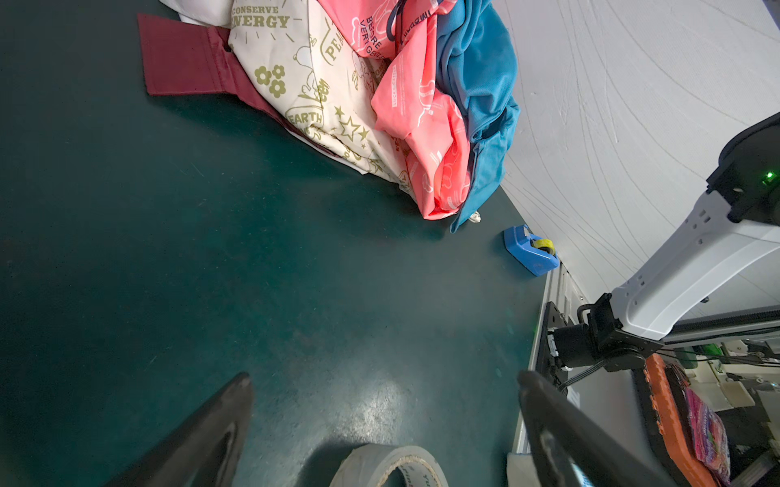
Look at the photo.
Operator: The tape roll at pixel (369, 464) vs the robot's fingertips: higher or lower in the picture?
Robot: lower
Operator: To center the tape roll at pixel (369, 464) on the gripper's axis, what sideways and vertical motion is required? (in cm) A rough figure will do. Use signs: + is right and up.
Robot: (-1, -14)
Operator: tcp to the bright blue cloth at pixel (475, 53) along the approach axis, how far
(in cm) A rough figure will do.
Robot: 32
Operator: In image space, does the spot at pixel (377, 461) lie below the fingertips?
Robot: yes
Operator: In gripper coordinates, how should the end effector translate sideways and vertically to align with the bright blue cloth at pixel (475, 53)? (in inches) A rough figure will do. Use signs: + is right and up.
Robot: (+4, +5)
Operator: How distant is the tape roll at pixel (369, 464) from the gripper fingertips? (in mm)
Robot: 144
